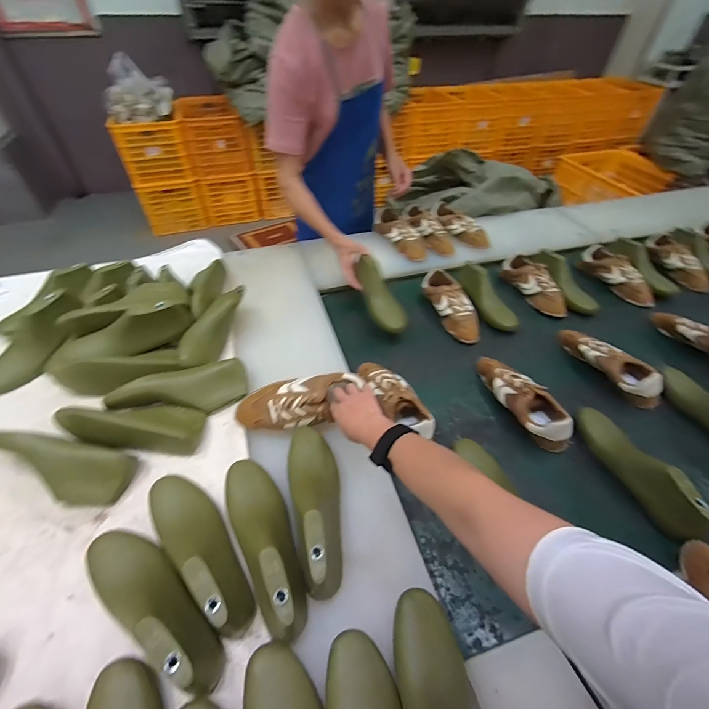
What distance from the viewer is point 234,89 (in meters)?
2.17

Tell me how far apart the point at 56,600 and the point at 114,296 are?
2.001ft

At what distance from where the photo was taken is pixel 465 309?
3.015ft

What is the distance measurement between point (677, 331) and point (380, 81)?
103.0 cm

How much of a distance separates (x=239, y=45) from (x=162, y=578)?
9.084 feet

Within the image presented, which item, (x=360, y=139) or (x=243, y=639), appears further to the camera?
(x=360, y=139)

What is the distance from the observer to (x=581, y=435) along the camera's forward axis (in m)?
0.71

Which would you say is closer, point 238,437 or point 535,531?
point 535,531

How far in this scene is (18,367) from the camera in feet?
2.33

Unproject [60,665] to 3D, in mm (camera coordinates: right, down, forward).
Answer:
(-368, 388, 423)

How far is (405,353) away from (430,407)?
172 mm

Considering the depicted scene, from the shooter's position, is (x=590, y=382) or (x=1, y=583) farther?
(x=590, y=382)

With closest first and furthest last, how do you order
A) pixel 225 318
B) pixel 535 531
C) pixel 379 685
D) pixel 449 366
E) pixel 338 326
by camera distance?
1. pixel 535 531
2. pixel 379 685
3. pixel 225 318
4. pixel 449 366
5. pixel 338 326

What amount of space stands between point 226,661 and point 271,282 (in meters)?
0.81

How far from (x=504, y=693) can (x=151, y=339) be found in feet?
2.64

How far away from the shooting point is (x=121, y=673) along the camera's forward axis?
0.40 meters

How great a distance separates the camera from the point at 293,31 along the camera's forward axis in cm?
78.5

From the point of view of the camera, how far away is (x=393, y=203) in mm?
1423

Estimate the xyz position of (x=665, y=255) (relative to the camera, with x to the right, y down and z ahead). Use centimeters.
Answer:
(104.4, -33.1, 117.4)

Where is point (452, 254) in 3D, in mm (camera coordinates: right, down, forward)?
(305, -314, 1085)

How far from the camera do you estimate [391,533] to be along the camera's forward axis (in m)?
0.54

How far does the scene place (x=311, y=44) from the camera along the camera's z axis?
780 mm

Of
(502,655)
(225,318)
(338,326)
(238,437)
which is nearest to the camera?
(502,655)
